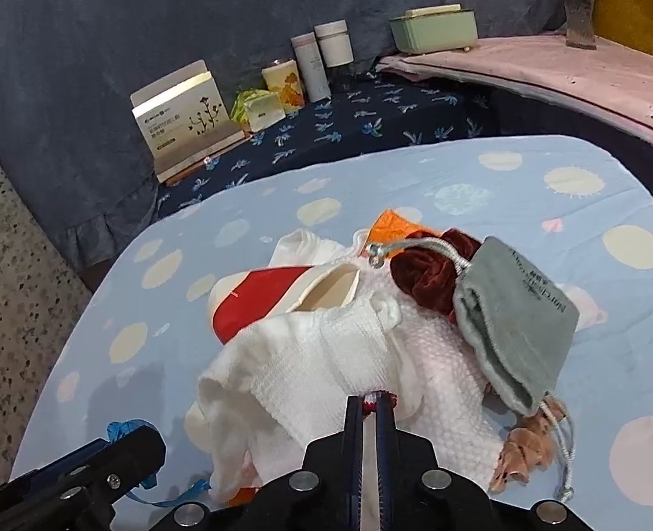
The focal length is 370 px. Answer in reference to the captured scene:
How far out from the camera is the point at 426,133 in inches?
27.79

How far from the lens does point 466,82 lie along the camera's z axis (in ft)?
2.141

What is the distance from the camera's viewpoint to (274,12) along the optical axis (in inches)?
31.07

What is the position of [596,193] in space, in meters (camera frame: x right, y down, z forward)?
(0.248, -0.078, 0.277)

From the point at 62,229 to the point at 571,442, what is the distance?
1.031m

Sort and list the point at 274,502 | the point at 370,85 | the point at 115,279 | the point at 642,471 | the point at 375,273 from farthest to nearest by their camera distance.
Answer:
1. the point at 370,85
2. the point at 115,279
3. the point at 375,273
4. the point at 642,471
5. the point at 274,502

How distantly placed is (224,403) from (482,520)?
11.1 centimetres

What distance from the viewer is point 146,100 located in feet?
2.572

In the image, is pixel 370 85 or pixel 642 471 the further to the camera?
pixel 370 85

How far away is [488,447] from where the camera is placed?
13.4 cm

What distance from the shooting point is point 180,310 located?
0.329m

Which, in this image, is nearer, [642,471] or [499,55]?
[642,471]

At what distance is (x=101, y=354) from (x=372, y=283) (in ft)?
0.976

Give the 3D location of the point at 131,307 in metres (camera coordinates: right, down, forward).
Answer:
(-0.221, 0.039, 0.375)

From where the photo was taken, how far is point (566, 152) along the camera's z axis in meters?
0.349

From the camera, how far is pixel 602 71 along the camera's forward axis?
514 mm

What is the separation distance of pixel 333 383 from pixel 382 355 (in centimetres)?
2.2

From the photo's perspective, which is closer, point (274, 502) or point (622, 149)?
point (274, 502)

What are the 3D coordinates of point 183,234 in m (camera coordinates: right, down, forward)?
(-0.187, -0.044, 0.460)

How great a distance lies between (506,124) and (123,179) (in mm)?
927

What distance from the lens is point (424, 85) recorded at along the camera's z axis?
2.696 feet

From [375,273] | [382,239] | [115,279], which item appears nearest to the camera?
[375,273]

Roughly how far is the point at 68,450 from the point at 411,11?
1022mm
